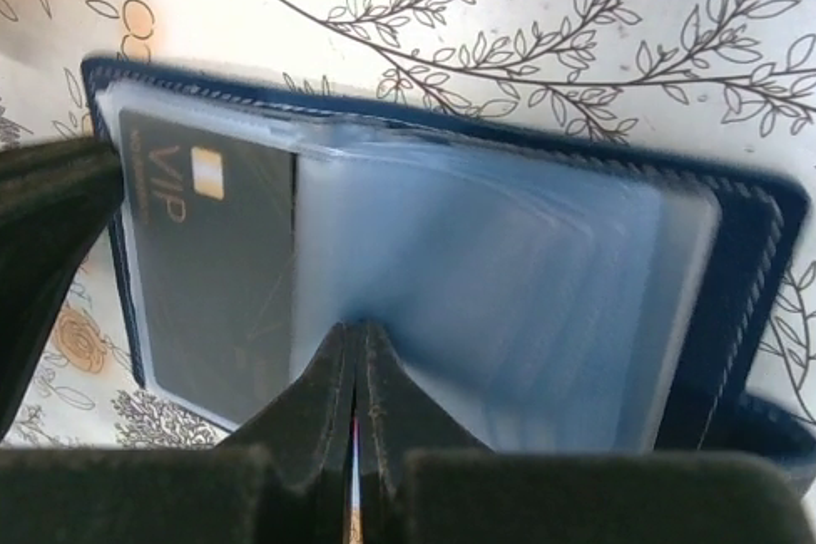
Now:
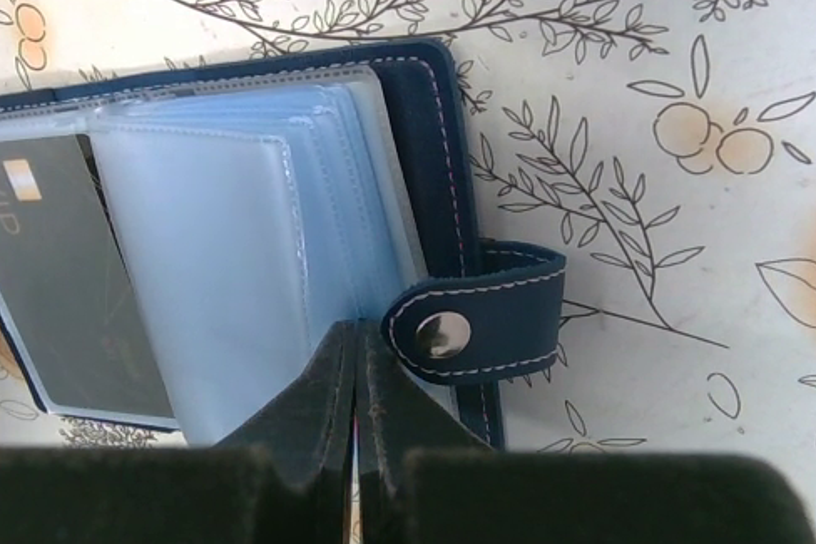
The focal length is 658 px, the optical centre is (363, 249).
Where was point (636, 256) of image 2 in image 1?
[790, 345]
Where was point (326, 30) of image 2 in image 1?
[472, 66]
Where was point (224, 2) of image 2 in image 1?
[360, 23]
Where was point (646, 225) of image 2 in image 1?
[808, 314]
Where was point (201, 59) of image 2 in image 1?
[324, 80]
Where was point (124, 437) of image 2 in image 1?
[183, 440]
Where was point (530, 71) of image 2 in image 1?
[703, 137]
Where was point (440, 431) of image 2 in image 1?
on the gripper
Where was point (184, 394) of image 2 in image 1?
hidden
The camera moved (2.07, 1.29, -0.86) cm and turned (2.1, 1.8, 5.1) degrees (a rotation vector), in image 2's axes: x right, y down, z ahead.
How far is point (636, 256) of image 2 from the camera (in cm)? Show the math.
Match in image 1: (790, 345)
Lens distortion: small
Without the rotation = (790, 345) rotated by (-2.1, -1.8, -5.1) degrees = (771, 331)
Disparity in x = 771 - 636 = 135 px
Pixels from centre = 771 - 363 = 408 px
Depth = (focal length * move right - pixels from centre * move ahead) / disparity = (658 * 2.07 - 408 * (-0.86)) / 135 = (1362.06 - (-350.88)) / 135 = 1712.94 / 135 = 12.7 cm
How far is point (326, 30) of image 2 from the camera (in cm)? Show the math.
Match in image 1: (472, 66)
Lens distortion: small
Without the rotation = (472, 66) rotated by (-2.1, -1.8, -5.1) degrees = (435, 85)
Disparity in x = 435 - 326 = 109 px
Pixels from centre = 435 - 363 = 72 px
Depth = (focal length * move right - pixels from centre * move ahead) / disparity = (658 * 2.07 - 72 * (-0.86)) / 109 = (1362.06 - (-61.92)) / 109 = 1423.98 / 109 = 13.1 cm
